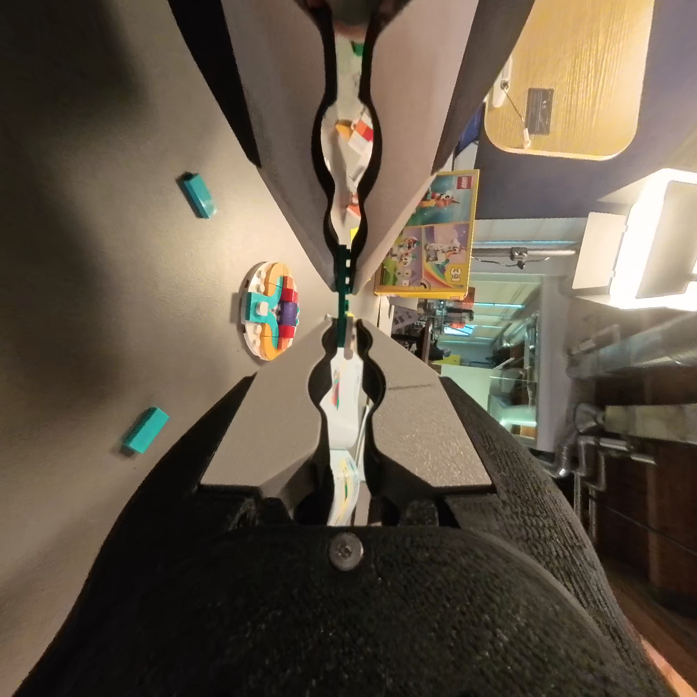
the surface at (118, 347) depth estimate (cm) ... 10.2
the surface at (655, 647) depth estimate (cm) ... 254.8
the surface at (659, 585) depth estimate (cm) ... 295.7
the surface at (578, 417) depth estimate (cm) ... 414.0
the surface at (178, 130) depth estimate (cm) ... 11.6
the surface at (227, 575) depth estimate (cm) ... 4.7
